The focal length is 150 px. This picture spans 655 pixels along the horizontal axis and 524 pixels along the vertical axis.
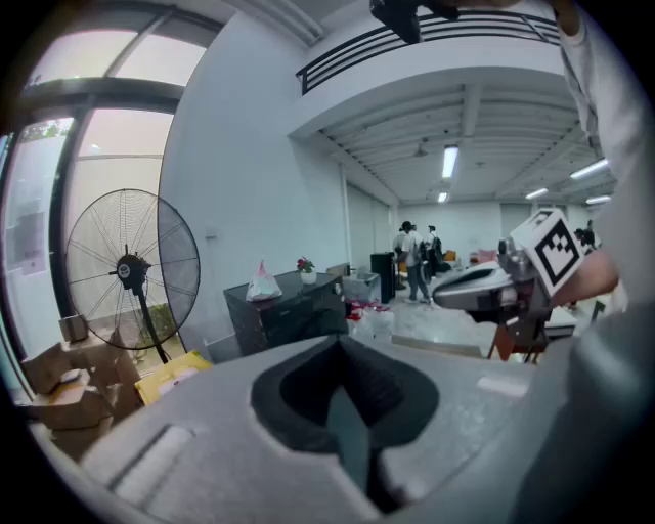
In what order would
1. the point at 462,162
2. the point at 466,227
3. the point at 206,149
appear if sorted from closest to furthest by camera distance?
the point at 206,149, the point at 462,162, the point at 466,227

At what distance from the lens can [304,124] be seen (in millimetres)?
1286

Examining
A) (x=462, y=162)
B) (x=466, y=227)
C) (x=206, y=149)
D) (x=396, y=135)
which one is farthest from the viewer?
(x=466, y=227)

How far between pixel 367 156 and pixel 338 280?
8.171 ft

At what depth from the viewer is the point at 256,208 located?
1238mm

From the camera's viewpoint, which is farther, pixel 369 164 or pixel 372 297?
pixel 369 164

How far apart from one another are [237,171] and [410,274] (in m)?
3.047

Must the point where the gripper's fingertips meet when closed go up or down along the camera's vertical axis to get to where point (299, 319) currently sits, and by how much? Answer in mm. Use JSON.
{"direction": "down", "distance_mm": 228}

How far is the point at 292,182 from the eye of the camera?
1539 mm

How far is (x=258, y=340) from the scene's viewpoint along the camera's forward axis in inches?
24.05

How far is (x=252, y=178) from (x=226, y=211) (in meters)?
0.385

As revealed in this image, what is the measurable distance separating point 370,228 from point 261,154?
3003mm

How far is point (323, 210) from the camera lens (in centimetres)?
198.7

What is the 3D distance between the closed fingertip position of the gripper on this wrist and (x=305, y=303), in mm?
643

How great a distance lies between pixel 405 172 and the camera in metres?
2.934

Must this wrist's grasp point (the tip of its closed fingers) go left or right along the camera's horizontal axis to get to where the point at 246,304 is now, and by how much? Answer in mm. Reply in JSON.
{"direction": "left", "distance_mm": 385}

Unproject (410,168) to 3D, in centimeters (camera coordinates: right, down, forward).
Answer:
(163.6, -190.0, 272.2)

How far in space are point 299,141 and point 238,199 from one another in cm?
110.3

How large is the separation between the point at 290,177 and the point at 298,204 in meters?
0.303

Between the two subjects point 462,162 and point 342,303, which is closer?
point 342,303

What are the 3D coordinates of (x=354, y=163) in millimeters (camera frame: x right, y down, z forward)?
(409, -1746, 2504)

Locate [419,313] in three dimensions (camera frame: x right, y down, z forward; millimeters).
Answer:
(1476, 916, 2337)

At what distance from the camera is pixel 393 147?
205.5 centimetres

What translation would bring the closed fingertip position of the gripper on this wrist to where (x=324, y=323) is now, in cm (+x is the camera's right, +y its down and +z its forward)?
(-4.8, 31.2, 72.8)

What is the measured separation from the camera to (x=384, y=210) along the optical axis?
14.961 ft

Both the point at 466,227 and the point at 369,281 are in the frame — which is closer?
the point at 369,281

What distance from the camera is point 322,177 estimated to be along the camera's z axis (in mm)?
1960
